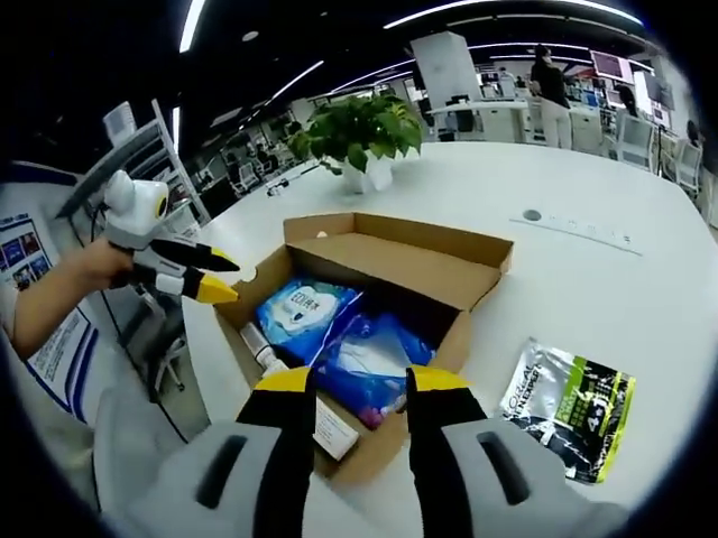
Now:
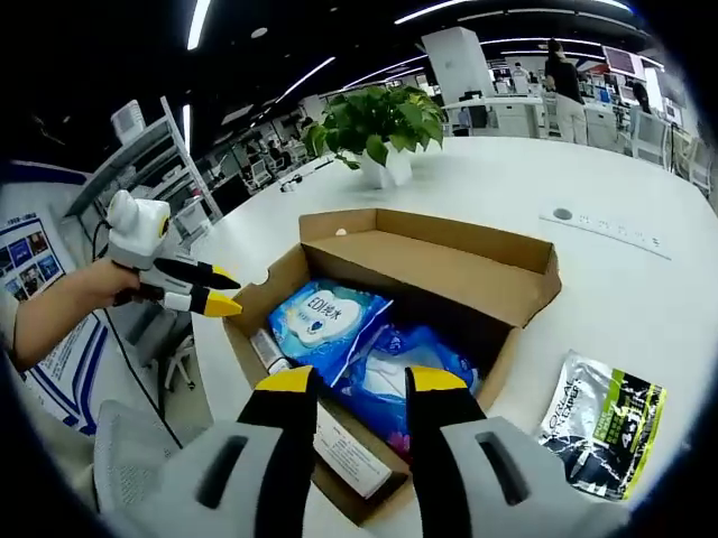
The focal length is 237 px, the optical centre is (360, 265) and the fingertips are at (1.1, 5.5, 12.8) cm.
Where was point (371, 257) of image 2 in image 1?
[348, 256]
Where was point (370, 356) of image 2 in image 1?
[344, 341]
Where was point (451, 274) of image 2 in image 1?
[414, 269]
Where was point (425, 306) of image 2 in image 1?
[389, 296]
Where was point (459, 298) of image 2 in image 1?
[416, 288]
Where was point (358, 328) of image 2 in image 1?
[333, 317]
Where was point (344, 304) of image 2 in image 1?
[323, 297]
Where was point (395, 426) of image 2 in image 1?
[364, 399]
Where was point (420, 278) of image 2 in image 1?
[385, 272]
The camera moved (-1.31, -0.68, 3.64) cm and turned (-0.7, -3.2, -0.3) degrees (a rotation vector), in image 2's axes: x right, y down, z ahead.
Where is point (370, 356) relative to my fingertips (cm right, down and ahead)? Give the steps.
Same point in image 1: (344, 341)
Lens distortion: too large to triangulate
Depth by eye ≈ 19.5 cm
Right of the camera ≈ 0.9 cm
Down from the camera ≈ 8.0 cm
From the fingertips = (right, down, depth) - fingertips = (0.9, 8.0, 19.5) - (1.1, 5.5, 12.8) = (-0.2, 2.5, 6.7) cm
Between the fingers? no
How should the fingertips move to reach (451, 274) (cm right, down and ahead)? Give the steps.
Same point in image 1: (414, 269)
Lens distortion: too large to triangulate
Depth by eye ≈ 21.4 cm
Right of the camera ≈ 8.7 cm
Down from the camera ≈ 0.9 cm
From the fingertips = (right, down, depth) - fingertips = (8.7, 0.9, 21.4) - (1.1, 5.5, 12.8) = (7.6, -4.6, 8.6) cm
Between the fingers? no
